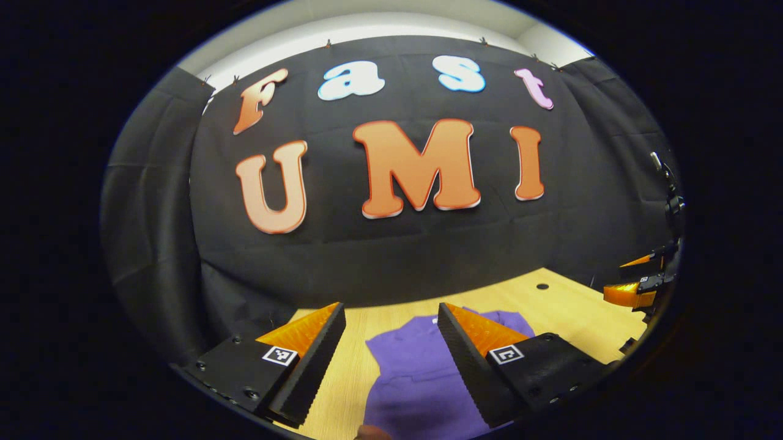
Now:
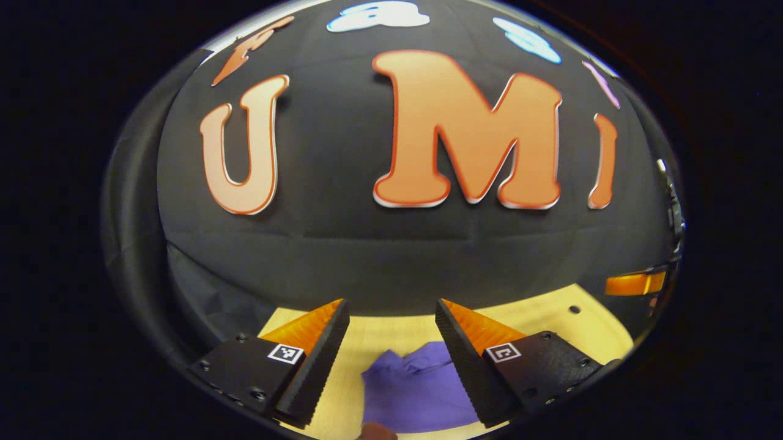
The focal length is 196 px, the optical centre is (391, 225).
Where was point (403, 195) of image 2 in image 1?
[378, 211]
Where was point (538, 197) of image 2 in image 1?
[462, 200]
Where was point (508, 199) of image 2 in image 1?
[441, 205]
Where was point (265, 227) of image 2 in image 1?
[294, 239]
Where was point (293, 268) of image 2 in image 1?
[315, 266]
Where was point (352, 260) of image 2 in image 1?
[354, 255]
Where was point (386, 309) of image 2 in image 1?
[382, 295]
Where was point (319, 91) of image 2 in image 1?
[325, 156]
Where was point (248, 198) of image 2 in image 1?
[284, 221]
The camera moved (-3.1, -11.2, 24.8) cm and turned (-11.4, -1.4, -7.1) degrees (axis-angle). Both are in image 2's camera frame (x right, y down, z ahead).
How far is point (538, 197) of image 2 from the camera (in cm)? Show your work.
Same point in image 1: (462, 200)
Lens distortion: too large to triangulate
Depth ≈ 31.2 cm
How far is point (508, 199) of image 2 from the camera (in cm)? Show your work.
Same point in image 1: (441, 205)
Lens distortion: too large to triangulate
Depth ≈ 31.5 cm
